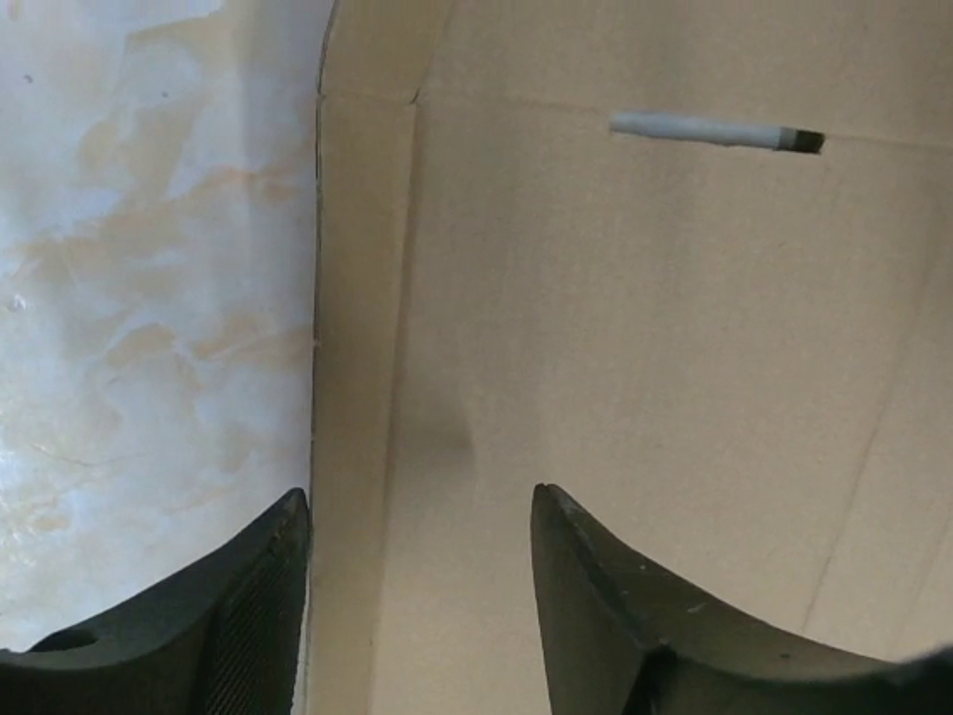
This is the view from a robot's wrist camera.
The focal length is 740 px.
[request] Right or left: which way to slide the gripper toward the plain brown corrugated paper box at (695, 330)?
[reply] right
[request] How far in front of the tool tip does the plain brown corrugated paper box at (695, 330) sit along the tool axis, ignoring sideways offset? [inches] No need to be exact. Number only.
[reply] 2
